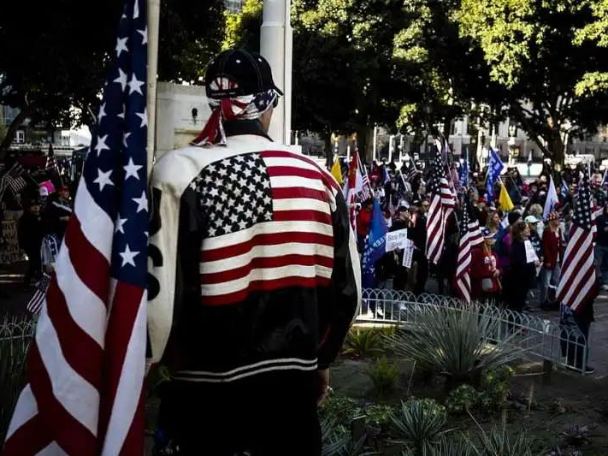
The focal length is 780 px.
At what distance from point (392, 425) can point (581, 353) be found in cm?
396

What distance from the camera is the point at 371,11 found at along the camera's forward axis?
32.0m

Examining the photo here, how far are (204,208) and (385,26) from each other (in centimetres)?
3071

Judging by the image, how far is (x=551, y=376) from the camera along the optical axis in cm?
785

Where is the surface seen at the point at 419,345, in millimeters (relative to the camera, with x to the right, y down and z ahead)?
(1082, 1098, 7287)

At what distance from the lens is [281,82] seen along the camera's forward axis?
22.5 feet

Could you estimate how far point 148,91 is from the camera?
242cm

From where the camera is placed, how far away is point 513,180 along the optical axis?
27484mm

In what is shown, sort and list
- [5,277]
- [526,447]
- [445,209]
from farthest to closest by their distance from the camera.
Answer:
1. [5,277]
2. [445,209]
3. [526,447]

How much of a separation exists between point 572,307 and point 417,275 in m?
4.65

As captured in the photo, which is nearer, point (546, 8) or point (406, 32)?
point (546, 8)

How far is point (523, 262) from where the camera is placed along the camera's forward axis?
450 inches

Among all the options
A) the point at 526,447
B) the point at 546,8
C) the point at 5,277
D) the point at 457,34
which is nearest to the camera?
the point at 526,447

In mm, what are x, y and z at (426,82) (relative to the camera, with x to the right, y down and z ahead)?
(5180, -6159, 32950)

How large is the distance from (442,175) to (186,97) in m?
8.36

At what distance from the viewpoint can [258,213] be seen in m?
2.59

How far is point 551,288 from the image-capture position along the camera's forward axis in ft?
44.6

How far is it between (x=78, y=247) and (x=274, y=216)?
0.69m

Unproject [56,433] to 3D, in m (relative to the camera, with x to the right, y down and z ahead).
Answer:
(-0.68, 0.57, 2.14)

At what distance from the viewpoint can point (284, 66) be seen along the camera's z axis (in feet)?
22.6

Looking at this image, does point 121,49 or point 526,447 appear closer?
point 121,49

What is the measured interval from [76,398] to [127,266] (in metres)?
0.39

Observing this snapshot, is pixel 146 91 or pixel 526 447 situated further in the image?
pixel 526 447
